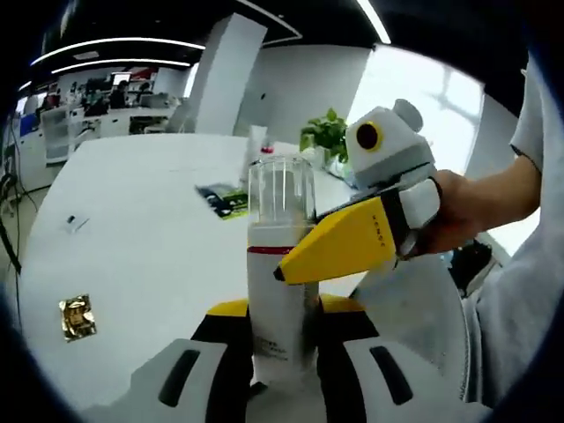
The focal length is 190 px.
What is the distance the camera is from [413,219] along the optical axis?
0.076 metres

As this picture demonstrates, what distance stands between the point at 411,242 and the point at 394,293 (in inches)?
12.88

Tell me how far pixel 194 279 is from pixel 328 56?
3318 millimetres

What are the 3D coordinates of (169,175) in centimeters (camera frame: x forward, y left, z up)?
(45.7, 33.3, 10.3)

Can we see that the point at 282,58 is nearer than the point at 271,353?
No

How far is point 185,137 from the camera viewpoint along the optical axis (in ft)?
2.857

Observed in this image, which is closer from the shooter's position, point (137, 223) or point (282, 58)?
point (137, 223)

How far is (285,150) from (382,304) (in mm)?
1155

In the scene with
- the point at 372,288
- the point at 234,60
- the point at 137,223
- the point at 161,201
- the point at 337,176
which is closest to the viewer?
the point at 137,223

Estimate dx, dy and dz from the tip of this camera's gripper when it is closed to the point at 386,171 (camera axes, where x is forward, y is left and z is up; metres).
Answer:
(0.012, -0.087, 0.084)

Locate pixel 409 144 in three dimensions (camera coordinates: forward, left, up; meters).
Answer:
(0.115, -0.096, 0.052)

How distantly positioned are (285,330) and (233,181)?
1.687 ft

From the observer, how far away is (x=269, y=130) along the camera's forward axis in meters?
3.112

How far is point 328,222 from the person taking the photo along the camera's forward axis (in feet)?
0.225

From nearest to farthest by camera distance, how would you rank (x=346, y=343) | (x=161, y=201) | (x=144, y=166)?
(x=346, y=343)
(x=161, y=201)
(x=144, y=166)

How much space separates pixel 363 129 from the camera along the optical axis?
140 millimetres

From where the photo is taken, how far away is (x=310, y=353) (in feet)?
0.248

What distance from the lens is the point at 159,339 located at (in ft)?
0.448

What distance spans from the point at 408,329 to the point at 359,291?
0.439 ft

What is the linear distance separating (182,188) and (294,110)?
2.829 metres

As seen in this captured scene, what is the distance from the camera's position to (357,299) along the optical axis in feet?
0.945

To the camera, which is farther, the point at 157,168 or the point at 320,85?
the point at 320,85

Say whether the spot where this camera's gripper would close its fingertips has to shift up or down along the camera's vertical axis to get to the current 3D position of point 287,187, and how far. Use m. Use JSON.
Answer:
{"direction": "up", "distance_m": 0.061}

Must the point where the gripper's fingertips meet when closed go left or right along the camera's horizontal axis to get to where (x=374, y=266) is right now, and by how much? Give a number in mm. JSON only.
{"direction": "right", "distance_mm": 38}

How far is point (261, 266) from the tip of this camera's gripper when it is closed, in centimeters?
5.5

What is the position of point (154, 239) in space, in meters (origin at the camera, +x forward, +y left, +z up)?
(0.260, 0.223, -0.047)

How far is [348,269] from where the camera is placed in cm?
6.3
